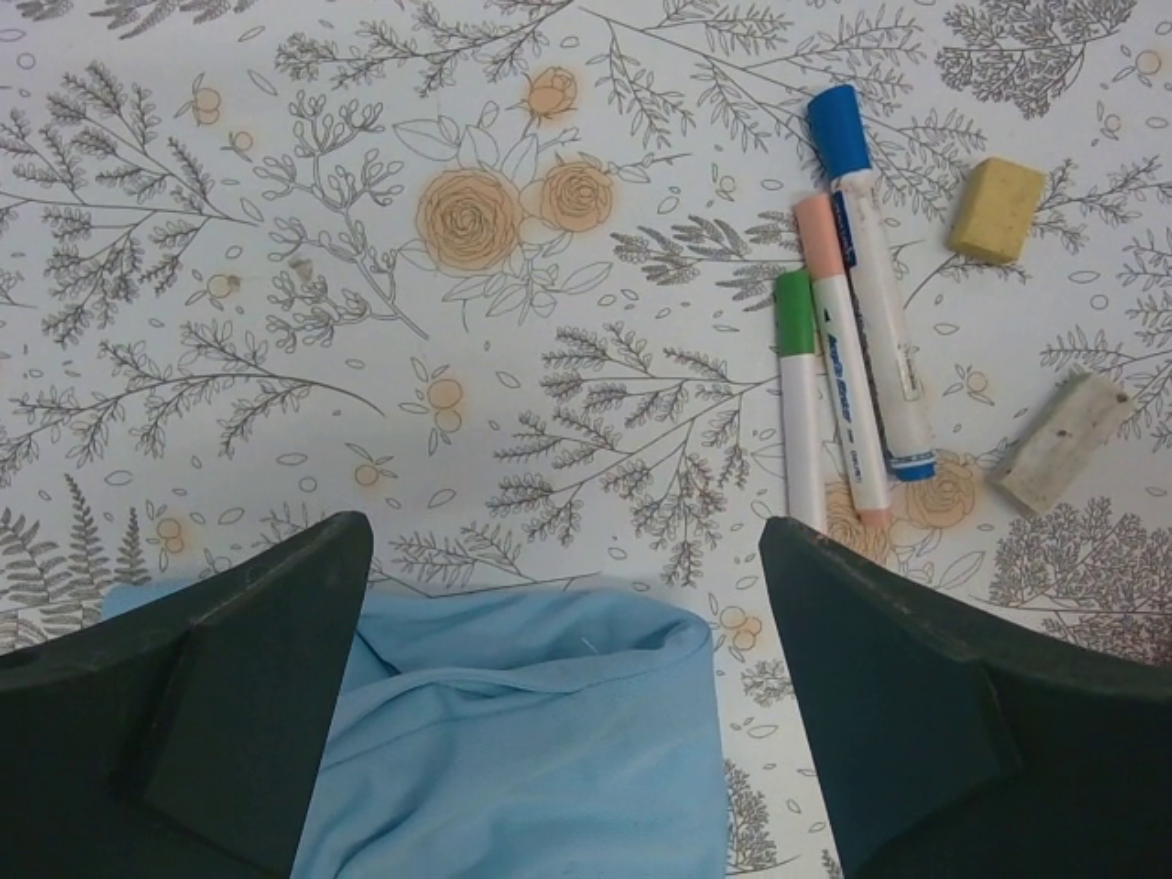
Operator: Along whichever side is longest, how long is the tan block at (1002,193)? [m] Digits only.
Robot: 0.03
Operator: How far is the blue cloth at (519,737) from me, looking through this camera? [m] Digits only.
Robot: 0.23
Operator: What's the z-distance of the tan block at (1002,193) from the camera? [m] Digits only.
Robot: 0.25
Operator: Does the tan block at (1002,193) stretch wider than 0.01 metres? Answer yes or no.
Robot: yes
